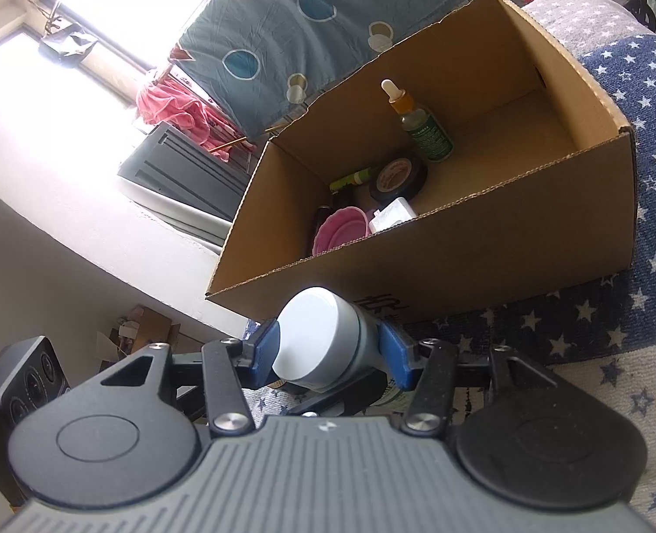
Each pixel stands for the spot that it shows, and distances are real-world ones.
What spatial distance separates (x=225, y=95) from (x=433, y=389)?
2.301m

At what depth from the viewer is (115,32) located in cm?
168.7

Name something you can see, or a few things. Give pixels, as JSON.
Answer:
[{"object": "white rectangular block", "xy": [393, 212]}]

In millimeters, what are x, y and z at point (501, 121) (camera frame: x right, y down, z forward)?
(189, -155, 295)

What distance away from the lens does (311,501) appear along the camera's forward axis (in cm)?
4.1

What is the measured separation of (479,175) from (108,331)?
164.0 centimetres

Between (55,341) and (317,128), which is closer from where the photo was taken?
(317,128)

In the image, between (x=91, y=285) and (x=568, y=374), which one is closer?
(x=568, y=374)

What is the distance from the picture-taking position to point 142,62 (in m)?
1.921

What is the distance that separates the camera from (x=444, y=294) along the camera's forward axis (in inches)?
8.56

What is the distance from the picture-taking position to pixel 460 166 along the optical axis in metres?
0.316

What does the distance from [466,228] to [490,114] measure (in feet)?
0.819

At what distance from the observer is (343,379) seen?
0.136 meters

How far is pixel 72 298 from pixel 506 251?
1579 millimetres

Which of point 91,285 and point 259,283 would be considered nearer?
point 259,283

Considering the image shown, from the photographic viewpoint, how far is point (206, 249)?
133.6cm

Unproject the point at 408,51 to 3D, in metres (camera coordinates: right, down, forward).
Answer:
(0.083, -0.218, 0.276)

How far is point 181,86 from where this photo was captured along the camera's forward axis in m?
1.914
